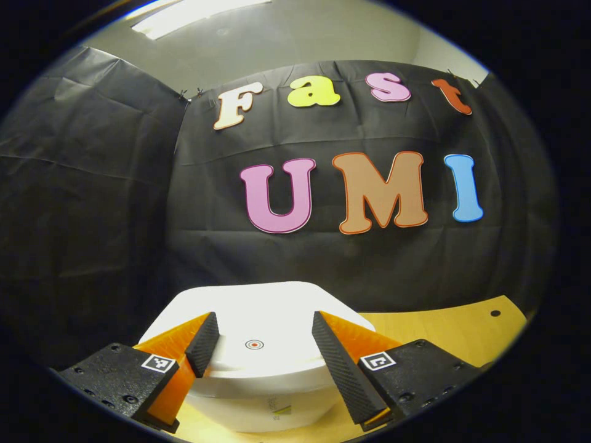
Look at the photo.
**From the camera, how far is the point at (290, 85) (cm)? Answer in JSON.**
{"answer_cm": 68.3}

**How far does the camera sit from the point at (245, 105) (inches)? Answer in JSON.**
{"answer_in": 29.2}

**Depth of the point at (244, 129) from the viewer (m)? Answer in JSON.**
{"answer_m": 0.735}

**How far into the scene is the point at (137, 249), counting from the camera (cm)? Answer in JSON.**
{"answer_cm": 56.9}

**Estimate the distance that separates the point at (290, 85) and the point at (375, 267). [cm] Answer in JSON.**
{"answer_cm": 91.8}

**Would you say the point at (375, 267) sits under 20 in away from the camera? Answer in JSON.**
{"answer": false}

